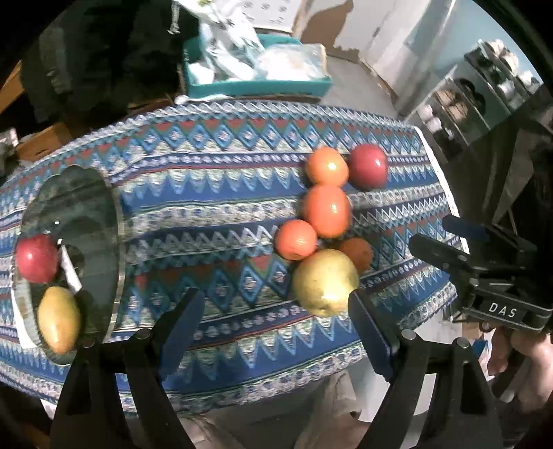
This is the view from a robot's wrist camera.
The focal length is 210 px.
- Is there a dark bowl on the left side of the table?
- Yes, there is.
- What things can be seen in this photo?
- Fruit, a bowl, a patterned tablecloth, a teal bin, shelves and black gripper parts.
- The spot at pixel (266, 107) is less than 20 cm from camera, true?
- No.
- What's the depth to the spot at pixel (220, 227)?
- About 23.7 cm.
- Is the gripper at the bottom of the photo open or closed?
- It is open.
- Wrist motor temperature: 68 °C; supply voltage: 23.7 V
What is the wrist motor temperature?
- The wrist motor temperature is 68 °C.
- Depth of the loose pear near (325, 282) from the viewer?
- About 18.7 cm.
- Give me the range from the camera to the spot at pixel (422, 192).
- About 36.1 cm.
